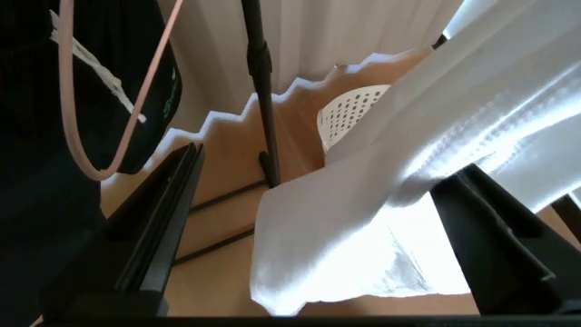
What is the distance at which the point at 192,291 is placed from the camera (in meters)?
1.05

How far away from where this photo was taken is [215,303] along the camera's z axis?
1.03 metres

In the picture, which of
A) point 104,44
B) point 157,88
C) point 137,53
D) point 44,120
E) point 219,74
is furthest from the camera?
point 219,74

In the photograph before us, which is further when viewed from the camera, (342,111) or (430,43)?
(430,43)

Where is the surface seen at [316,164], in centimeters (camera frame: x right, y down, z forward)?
(11.9, 1.0, 122.0)

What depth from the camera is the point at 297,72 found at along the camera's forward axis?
123.3 centimetres

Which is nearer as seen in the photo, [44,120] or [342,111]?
[44,120]

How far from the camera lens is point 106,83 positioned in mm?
362

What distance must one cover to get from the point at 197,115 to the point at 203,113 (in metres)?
0.03

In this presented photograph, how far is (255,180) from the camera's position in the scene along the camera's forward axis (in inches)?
47.15

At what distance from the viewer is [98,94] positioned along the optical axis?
36.3cm

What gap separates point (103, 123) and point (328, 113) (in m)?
0.69

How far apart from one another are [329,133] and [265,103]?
2.096 feet

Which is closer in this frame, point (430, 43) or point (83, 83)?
point (83, 83)

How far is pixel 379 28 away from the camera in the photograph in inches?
46.32

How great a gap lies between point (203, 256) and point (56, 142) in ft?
2.77

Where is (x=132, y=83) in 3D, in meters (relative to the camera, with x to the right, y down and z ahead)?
(-0.226, -0.116, 0.435)

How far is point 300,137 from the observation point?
1.27m

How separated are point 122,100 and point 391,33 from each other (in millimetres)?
1150

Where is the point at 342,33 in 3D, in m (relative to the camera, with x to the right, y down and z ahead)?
(0.206, -0.479, 1.102)

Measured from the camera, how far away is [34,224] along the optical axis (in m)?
0.36

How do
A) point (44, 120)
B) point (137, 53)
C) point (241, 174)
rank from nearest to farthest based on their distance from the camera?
point (44, 120) < point (137, 53) < point (241, 174)

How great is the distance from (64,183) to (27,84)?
160mm
